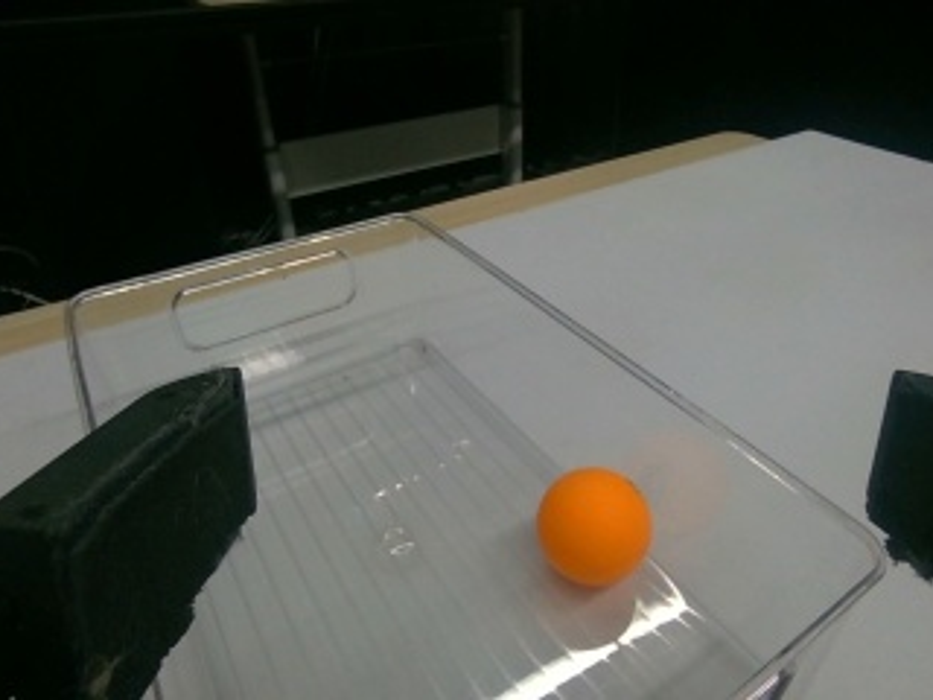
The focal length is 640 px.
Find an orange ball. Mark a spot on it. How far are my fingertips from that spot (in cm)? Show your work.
Where the fingertips would meet: pixel (558, 392), depth ≈ 11.4 cm
Orange ball: pixel (593, 520), depth ≈ 21.2 cm
Forward = object depth − fingertip depth = 21.2 − 11.4 = 9.8 cm
Right of the fingertips ≈ 2.0 cm
Down from the fingertips ≈ 4.9 cm
Total distance = √(forward² + right² + down²) = √(9.8² + 2.0² + 4.9²) = 11.1 cm
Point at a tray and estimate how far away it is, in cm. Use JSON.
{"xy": [438, 392], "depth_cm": 33.0}
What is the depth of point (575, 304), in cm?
41.0
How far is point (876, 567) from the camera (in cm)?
15.2
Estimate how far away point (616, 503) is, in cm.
21.5
